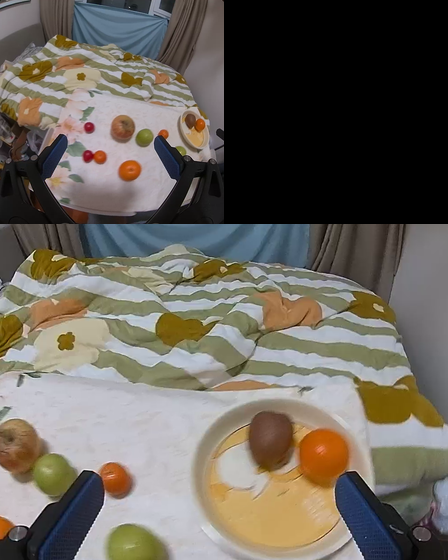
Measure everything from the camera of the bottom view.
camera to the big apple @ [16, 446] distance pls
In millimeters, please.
Measured from the camera, the big apple @ [16, 446] is 268 millimeters away.
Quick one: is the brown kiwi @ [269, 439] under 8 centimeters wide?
Yes
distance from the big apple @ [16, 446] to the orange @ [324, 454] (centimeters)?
distance from the big apple @ [16, 446] to the orange @ [324, 454] is roughly 35.6 centimeters
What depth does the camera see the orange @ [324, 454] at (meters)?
Along the camera's viewing axis, the orange @ [324, 454] is 0.264 meters out.
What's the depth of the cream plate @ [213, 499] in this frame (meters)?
The cream plate @ [213, 499] lies at roughly 0.278 meters from the camera.
